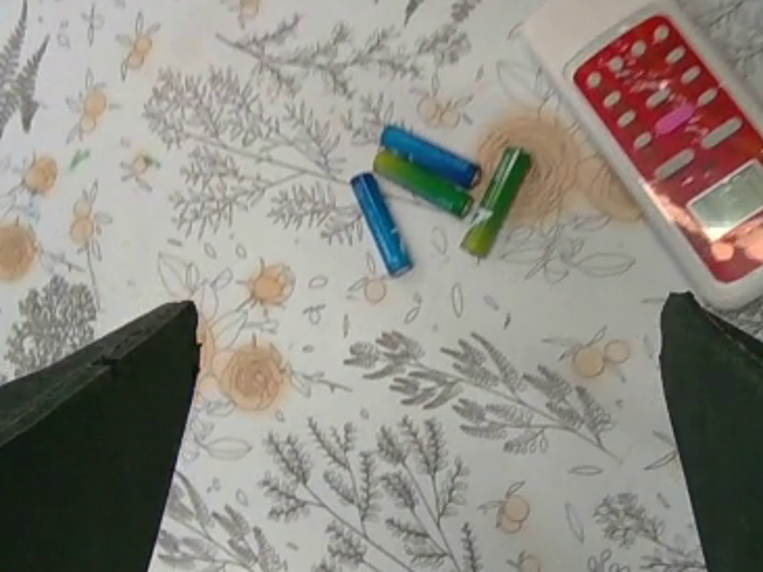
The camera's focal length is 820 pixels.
how far is the hand from the remote control seen at column 724, row 193 at the finger tips
I need it in inches.
7
the blue battery seen at column 438, row 161 less than 9 inches from the end effector fingertips
yes
